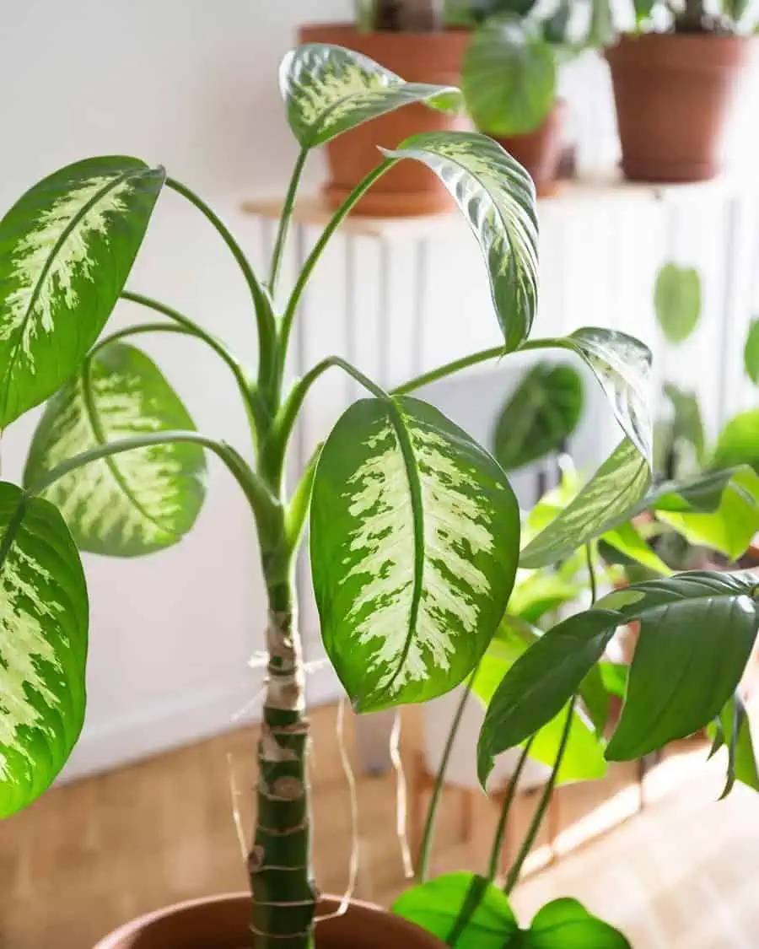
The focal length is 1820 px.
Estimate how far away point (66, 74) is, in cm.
205.0
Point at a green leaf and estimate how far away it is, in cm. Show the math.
Position in the image: (407, 552)
Edge pixels: (407, 397), (410, 699)
Size in pixels = sqrt((410 - 407)**2 + (699 - 397)**2) = 302 px
True size ~ 19.6 cm
Depth = focal length * true size / size in pixels = 1820 * 19.6 / 302 = 118.1 cm
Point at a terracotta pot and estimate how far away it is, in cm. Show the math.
Position in the image: (393, 124)
Edge pixels: (384, 215), (402, 33)
Size in pixels = sqrt((402 - 384)**2 + (215 - 33)**2) = 183 px
True size ~ 19.8 cm
Depth = focal length * true size / size in pixels = 1820 * 19.8 / 183 = 196.9 cm
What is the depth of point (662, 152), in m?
2.219
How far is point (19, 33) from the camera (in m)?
2.016
